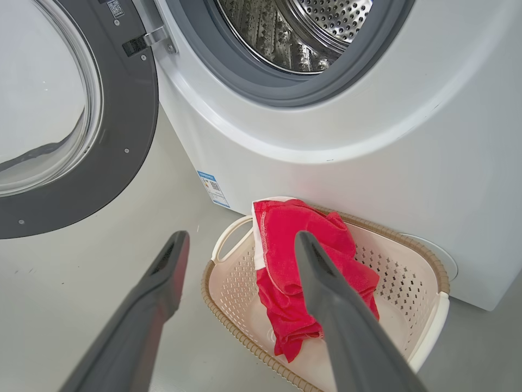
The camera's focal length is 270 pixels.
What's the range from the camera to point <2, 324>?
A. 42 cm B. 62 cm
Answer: B
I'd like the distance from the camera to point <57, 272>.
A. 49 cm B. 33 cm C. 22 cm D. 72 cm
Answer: D
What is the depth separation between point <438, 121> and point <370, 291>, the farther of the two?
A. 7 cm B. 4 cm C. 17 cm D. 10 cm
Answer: D
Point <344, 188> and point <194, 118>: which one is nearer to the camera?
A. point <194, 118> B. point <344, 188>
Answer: B
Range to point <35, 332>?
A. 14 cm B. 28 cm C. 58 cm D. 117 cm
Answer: C
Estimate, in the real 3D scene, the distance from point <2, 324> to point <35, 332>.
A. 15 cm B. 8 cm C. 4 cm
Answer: A
